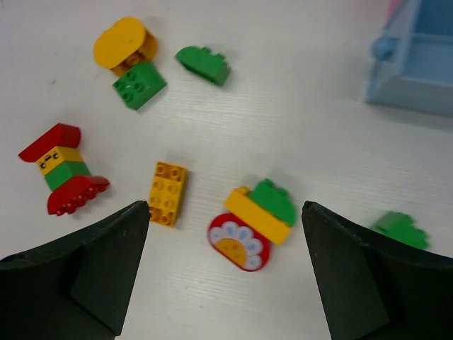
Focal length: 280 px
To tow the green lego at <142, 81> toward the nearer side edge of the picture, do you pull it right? no
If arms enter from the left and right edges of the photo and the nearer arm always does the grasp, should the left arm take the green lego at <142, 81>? yes
